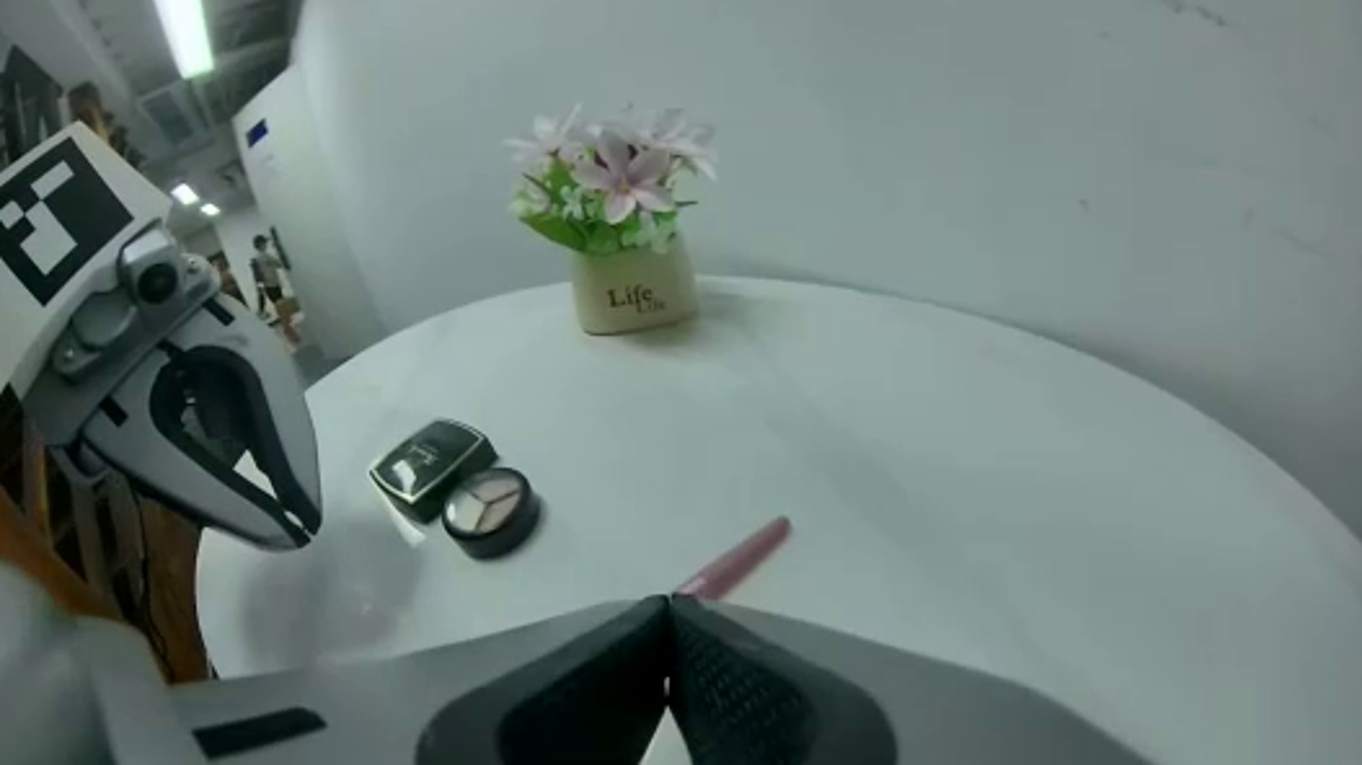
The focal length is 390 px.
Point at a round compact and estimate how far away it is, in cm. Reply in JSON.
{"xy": [489, 515], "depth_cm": 18.0}
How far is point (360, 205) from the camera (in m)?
1.387
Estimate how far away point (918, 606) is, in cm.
13.6
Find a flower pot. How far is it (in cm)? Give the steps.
Location: (629, 290)
Endpoints: (574, 298), (693, 277)
Apparent size = √((693 - 574)² + (298 - 277)²) = 121 px
Real size ≈ 11.4 cm
Distance = focal length · real size / apparent size = 390 · 11.4 / 121 = 36.7 cm
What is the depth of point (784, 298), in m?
0.393
